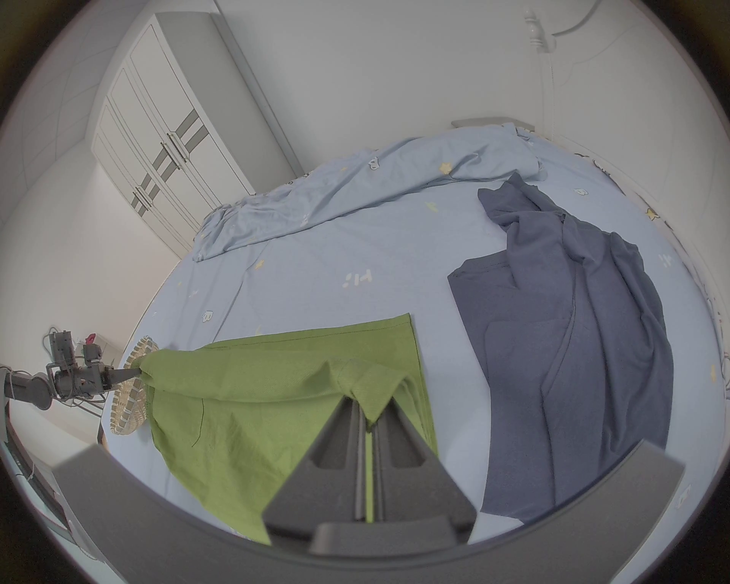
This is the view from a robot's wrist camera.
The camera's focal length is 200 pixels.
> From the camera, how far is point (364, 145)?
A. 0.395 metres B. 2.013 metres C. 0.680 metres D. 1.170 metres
D.
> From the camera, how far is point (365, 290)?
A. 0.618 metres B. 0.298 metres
B.
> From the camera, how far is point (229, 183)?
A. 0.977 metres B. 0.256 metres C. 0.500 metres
A.
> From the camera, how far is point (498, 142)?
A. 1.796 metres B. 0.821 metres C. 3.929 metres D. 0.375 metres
D.
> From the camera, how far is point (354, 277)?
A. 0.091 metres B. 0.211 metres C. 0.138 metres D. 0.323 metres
D.
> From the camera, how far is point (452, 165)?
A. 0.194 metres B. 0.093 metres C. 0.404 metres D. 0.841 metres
C.
